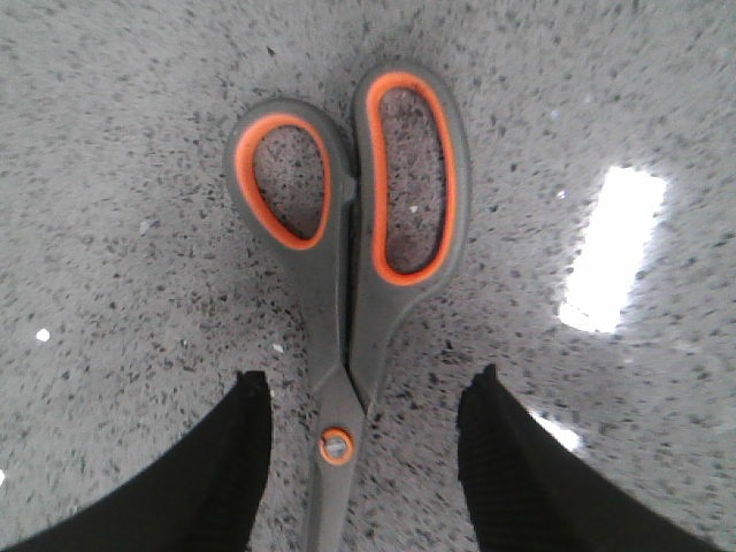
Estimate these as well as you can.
Checking the spot at pixel [696, 25] against the spot at pixel [74, 234], the farther from the camera turns out to be the spot at pixel [74, 234].
The range from the camera to the spot at pixel [419, 424] is 18.3 centimeters.
The camera's distance to the spot at pixel [137, 251] is greater than its distance to the spot at pixel [543, 497] by 12.3 centimeters.
The spot at pixel [420, 354] sits 18.2 centimeters from the camera.
In camera coordinates, the spot at pixel [357, 106] has a depth of 17.5 centimeters.
